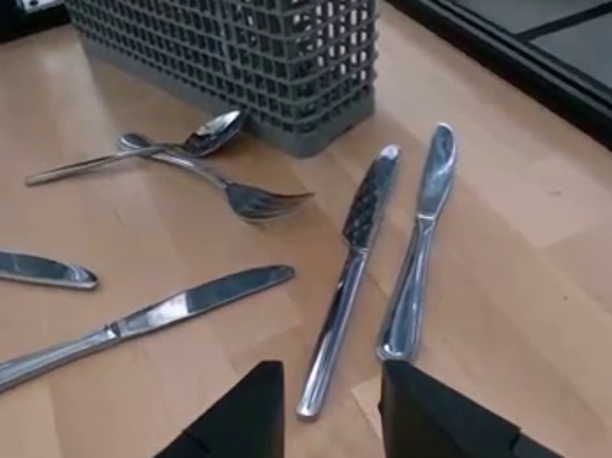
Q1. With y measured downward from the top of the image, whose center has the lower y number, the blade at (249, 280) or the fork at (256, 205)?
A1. the fork

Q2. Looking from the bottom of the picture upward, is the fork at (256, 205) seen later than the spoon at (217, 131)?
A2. no

